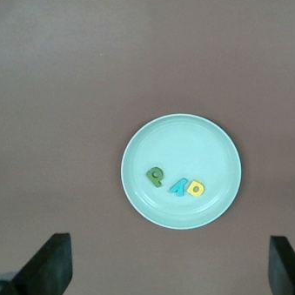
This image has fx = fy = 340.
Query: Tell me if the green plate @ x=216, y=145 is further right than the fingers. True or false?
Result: true
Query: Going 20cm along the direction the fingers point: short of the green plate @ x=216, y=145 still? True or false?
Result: true
